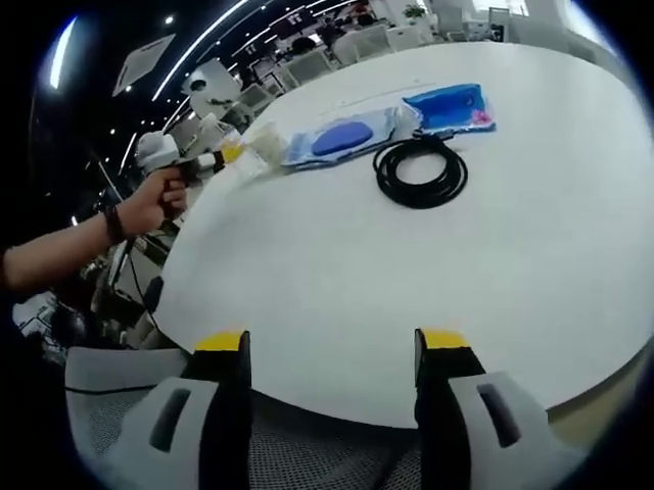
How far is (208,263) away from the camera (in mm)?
346

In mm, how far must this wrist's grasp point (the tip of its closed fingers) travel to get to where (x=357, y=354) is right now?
51

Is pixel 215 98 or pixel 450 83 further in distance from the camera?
pixel 215 98

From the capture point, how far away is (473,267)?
0.15 metres

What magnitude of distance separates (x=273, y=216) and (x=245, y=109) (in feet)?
9.82

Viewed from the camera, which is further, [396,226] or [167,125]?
[167,125]

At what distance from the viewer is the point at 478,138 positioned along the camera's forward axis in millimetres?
215

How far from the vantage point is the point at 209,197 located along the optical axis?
54.0cm

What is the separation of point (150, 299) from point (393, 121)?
65.1 centimetres

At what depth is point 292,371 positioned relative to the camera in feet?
0.57

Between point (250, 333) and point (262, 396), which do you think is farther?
point (250, 333)

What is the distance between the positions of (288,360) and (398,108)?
431 mm

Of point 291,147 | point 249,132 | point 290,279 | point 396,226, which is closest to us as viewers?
point 396,226

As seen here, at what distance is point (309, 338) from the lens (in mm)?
188

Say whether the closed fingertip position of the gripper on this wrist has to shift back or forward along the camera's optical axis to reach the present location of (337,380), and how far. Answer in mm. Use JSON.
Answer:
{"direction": "forward", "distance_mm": 26}

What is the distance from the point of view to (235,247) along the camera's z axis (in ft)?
1.08

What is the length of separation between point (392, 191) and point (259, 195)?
25.9cm

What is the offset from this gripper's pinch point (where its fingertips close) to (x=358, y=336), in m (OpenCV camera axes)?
(0.012, 0.024, 0.041)

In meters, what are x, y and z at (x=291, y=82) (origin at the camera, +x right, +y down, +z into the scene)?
(-0.421, -1.720, 1.839)

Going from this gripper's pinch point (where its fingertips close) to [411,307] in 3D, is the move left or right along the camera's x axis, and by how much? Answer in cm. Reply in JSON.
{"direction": "right", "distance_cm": 5.4}

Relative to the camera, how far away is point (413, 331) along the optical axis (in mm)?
150

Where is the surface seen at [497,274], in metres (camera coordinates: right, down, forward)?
(0.135, 0.026, 0.136)

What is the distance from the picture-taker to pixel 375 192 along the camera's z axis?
248 millimetres

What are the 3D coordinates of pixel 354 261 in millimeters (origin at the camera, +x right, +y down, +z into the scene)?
(23, 20, 211)

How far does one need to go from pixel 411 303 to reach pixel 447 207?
4.03 inches

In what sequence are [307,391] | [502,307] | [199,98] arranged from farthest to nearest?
[199,98] → [307,391] → [502,307]
